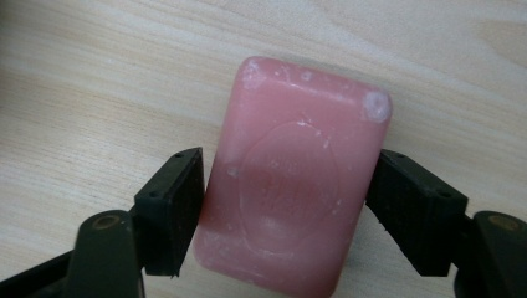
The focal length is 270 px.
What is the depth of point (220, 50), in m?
0.114
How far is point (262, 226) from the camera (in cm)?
8.0
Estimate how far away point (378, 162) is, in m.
0.086
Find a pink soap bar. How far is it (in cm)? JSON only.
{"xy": [308, 116], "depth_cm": 7.5}
